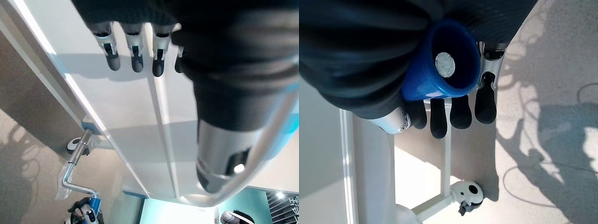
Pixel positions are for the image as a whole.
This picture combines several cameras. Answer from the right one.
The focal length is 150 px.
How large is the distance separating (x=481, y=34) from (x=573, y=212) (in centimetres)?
59.1

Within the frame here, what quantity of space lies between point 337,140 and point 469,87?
173 mm

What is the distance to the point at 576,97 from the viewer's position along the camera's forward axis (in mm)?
401

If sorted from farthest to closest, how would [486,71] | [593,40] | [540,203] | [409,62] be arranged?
1. [540,203]
2. [593,40]
3. [486,71]
4. [409,62]

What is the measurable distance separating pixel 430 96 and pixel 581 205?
1.893ft

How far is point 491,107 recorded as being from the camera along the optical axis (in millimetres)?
116

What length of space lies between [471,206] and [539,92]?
1.547 feet

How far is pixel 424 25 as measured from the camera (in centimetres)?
5.6

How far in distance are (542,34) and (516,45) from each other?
2.82 inches

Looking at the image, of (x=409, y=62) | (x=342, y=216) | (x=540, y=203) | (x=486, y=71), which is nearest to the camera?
(x=409, y=62)

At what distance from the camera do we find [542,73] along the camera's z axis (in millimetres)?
443

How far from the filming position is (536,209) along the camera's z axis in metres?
0.479

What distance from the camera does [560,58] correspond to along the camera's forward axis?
0.415 m

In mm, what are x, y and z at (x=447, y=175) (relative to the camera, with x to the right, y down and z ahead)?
(19, 208, 539)

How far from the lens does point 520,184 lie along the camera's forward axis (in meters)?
0.506

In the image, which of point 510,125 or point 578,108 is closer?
point 578,108

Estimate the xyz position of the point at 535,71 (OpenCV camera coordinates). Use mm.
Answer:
(289, -146, 454)

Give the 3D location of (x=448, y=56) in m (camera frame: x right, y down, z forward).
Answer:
(0.003, -0.032, 0.076)

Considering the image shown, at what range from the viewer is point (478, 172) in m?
0.604

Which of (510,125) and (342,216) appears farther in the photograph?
(510,125)

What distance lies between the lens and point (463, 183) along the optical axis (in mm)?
620

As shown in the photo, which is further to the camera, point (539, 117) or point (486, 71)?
point (539, 117)

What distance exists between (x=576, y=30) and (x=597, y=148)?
0.316 metres
